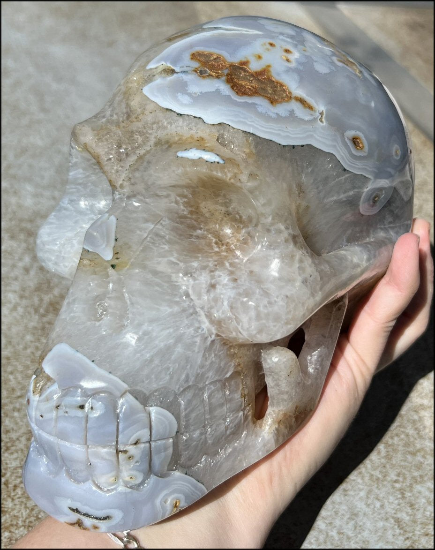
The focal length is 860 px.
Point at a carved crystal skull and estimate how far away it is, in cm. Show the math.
Location: (208, 263)
Opposite edges: (85, 524), (316, 35)
Size in the image = √((316 - 85)² + (524 - 35)²) = 541 px
Real size ≈ 18.0 cm
Distance from the camera = focal length × real size / size in the image = 860 × 18.0 / 541 = 28.6 cm
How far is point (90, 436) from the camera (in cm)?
27.3
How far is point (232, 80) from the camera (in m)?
0.282
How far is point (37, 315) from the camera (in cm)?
40.2
